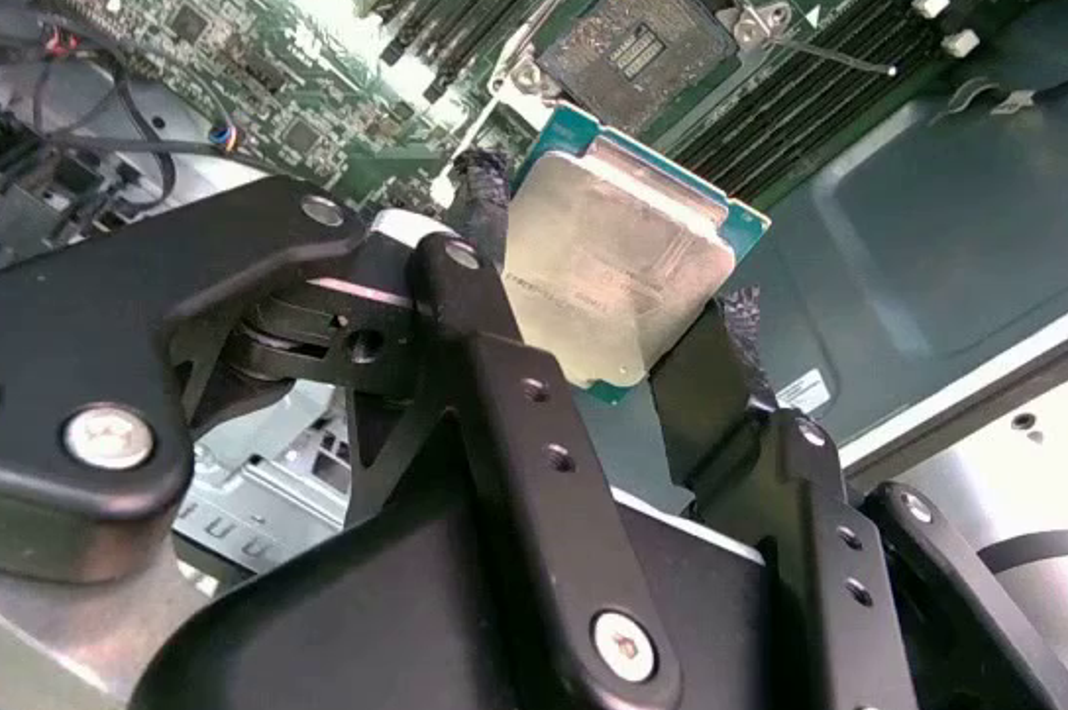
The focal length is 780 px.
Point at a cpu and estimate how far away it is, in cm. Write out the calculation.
Position in the image: (613, 255)
Endpoints: (509, 203), (696, 315)
Size in pixels = √((696 − 509)² + (315 − 203)²) = 218 px
True size ≈ 4.2 cm
Depth = focal length × true size / size in pixels = 780 × 4.2 / 218 = 15.0 cm
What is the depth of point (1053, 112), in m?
0.249
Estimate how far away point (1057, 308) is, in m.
0.202
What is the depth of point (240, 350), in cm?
10.1
